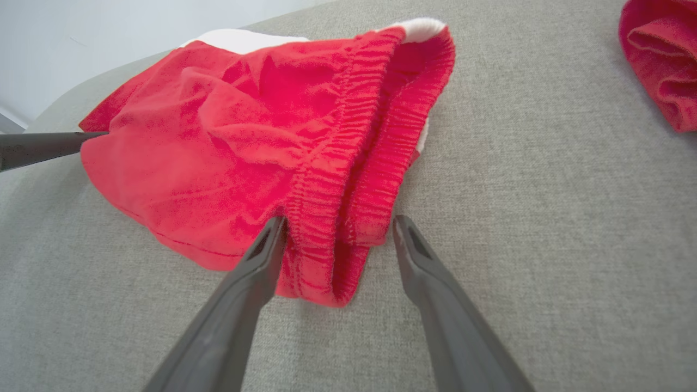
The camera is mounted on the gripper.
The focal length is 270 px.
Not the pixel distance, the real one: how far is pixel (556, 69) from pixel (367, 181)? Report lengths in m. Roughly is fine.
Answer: 0.13 metres or so.
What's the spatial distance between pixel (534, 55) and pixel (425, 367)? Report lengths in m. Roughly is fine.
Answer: Somewhere around 0.17 metres.
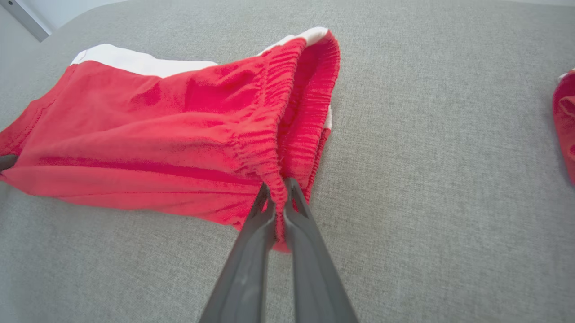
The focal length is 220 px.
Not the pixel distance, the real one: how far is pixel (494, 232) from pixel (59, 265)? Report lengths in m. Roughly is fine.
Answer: 0.28 metres or so.
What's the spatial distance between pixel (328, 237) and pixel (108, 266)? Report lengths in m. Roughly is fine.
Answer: Somewhere around 0.15 metres.
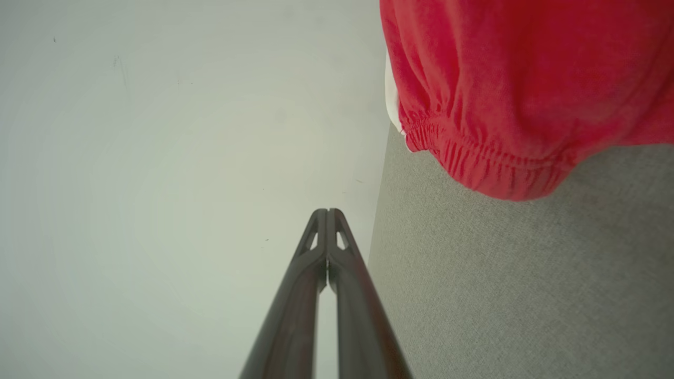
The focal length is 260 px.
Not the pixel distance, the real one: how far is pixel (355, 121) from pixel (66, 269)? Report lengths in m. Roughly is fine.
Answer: 0.83 metres or so.
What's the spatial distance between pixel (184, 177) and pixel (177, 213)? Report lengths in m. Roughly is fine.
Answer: Somewhere around 0.11 metres.
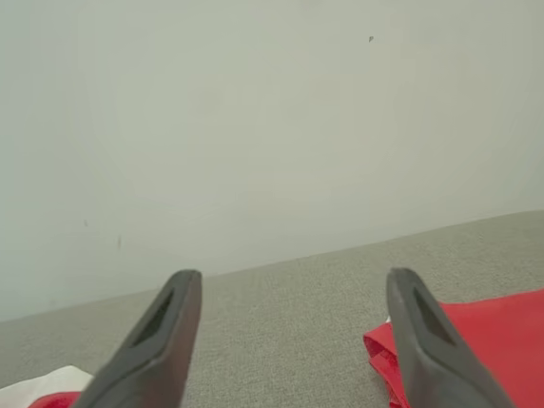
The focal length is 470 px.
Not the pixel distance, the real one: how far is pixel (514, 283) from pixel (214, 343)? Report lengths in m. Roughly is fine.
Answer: 0.24 metres or so.
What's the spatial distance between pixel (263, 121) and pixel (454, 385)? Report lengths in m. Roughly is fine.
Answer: Somewhere around 0.54 metres.
